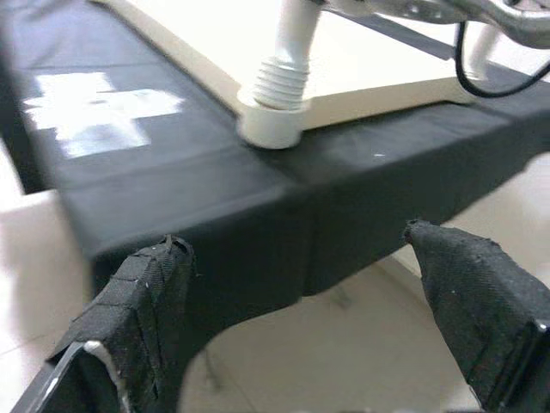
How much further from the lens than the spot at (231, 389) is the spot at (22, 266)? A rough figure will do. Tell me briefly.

Approximately 5 inches.

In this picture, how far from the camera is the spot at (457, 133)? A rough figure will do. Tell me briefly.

Around 15 inches.

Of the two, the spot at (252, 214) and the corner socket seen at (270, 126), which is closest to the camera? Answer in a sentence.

The spot at (252, 214) is the nearer one.

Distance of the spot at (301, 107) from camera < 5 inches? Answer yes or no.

no

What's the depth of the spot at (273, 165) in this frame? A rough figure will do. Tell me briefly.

Close to 10 inches.

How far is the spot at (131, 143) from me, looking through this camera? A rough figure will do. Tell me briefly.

10 inches or so.

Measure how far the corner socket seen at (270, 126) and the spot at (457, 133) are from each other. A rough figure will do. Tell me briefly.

Around 9 inches.

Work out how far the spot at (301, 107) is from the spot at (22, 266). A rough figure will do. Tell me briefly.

approx 38 inches

